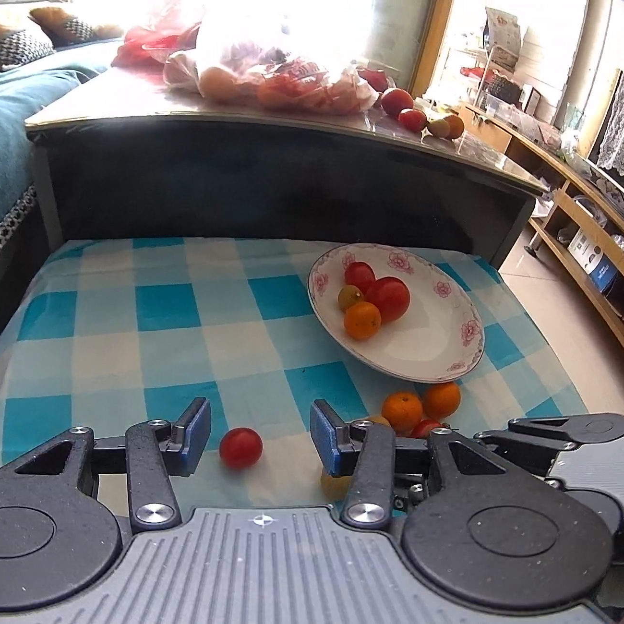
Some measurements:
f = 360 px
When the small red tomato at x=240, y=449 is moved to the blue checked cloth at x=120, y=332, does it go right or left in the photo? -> left
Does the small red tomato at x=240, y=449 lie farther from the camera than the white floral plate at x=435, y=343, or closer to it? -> closer
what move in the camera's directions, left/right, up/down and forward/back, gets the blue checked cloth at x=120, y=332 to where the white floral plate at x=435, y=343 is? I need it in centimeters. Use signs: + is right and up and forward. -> +28.5, -1.1, +4.0
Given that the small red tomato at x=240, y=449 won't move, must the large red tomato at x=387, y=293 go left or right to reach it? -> left
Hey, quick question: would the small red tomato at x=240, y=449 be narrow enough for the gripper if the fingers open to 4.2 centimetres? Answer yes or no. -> Yes
